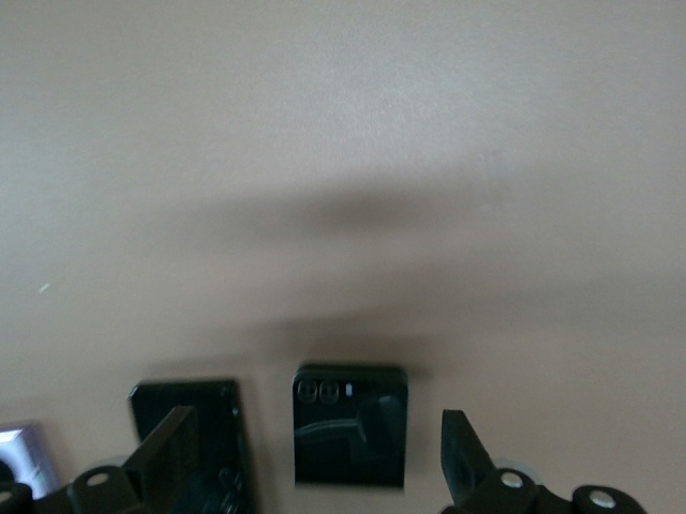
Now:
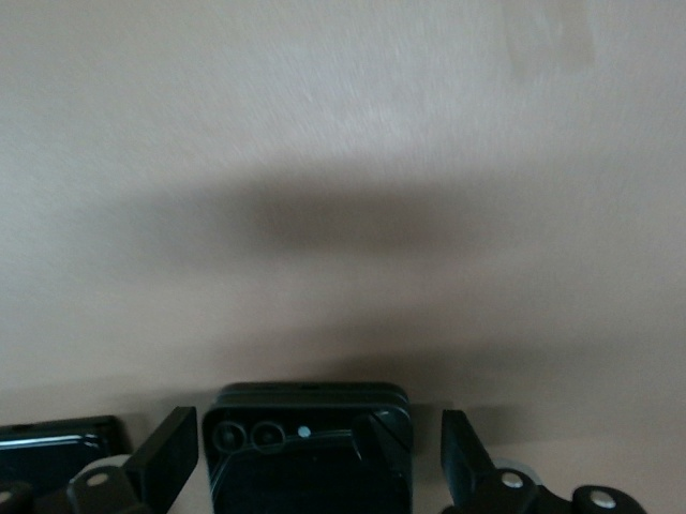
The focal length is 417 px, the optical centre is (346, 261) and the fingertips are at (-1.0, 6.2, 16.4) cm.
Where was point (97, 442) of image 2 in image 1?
[228, 394]
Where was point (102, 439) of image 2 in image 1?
[230, 392]
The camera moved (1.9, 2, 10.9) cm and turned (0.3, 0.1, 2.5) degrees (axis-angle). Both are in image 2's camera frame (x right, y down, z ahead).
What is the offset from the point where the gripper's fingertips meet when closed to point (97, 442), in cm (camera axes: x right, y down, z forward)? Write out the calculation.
Same point in image 1: (228, 394)
Lens distortion: small
Corrected for the turn = (228, 394) rotated by (-0.3, -0.1, -2.5) degrees = (233, 402)
Disparity in x = 233 − 97 = 136 px
Pixels from centre = 233 − 346 = -113 px
Depth = (focal length × move right − pixels from centre × move ahead) / disparity = (417 × 1.9 − (-113) × 10.9) / 136 = (792.3 − (-1231.7)) / 136 = 2024 / 136 = 14.9 cm
Right of the camera ≈ -9.0 cm
Down from the camera ≈ 6.6 cm
From the fingertips = (right, down, depth) − fingertips = (-9.0, 6.6, 14.9) − (-1.0, 6.2, 16.4) = (-8.0, 0.4, -1.5) cm
Is that point where the fingertips would close? no
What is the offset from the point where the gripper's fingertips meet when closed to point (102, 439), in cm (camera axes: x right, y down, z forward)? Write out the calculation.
Same point in image 1: (230, 392)
Lens distortion: small
Corrected for the turn = (230, 392) rotated by (-0.3, -0.1, -2.5) degrees = (235, 399)
Disparity in x = 235 − 102 = 133 px
Pixels from centre = 235 − 346 = -111 px
Depth = (focal length × move right − pixels from centre × move ahead) / disparity = (417 × 1.9 − (-111) × 10.9) / 133 = (792.3 − (-1209.9)) / 133 = 2002.2 / 133 = 15.1 cm
Right of the camera ≈ -9.0 cm
Down from the camera ≈ 6.5 cm
From the fingertips = (right, down, depth) − fingertips = (-9.0, 6.5, 15.1) − (-1.0, 6.2, 16.4) = (-8.0, 0.3, -1.3) cm
Is that point where the fingertips would close? no
